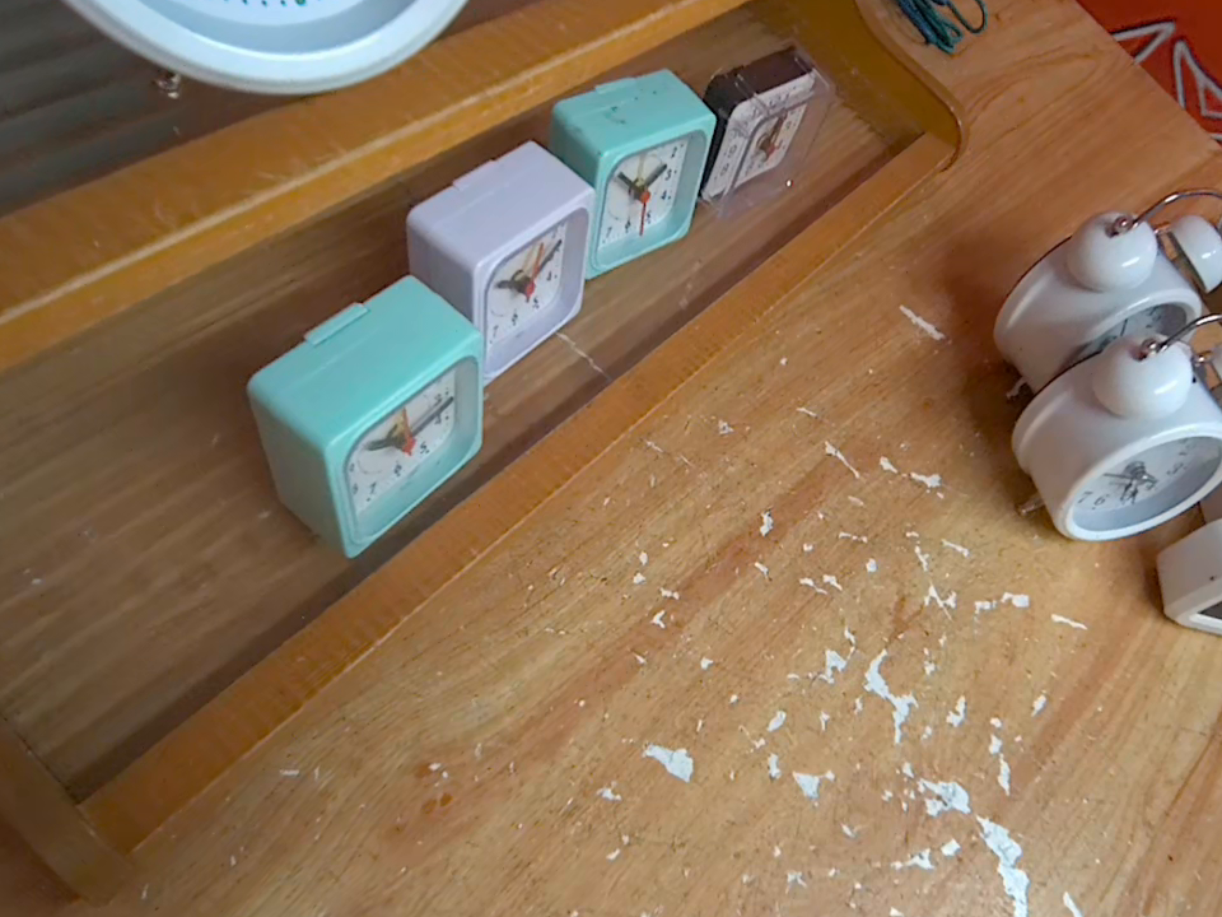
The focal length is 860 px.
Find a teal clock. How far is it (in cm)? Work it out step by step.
Position in the image: (364, 404)
Edges: (310, 331), (437, 486)
Apparent size = √((437 − 310)² + (486 − 331)²) = 200 px
Physical size ≈ 5.9 cm
Depth = focal length × physical size ÷ apparent size = 860 × 5.9 ÷ 200 = 25.4 cm
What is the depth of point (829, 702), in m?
0.333
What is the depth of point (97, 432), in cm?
28.0
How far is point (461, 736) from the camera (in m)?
0.281
